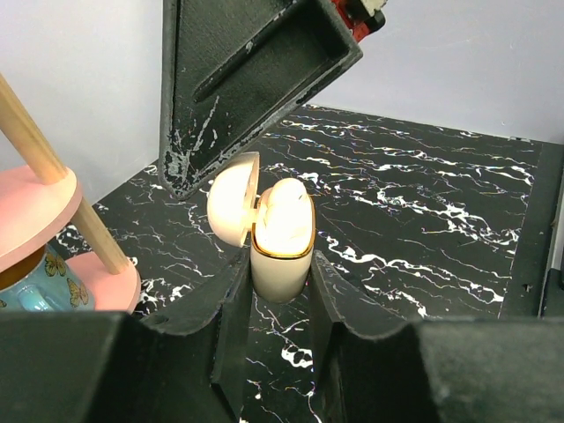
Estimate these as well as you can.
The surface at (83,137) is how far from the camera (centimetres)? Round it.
63 cm
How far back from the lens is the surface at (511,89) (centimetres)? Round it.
66 cm
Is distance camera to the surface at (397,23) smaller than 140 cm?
yes
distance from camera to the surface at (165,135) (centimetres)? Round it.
12 cm
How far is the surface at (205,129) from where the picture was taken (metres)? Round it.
0.12 m
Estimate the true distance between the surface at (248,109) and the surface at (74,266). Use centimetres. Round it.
52 cm
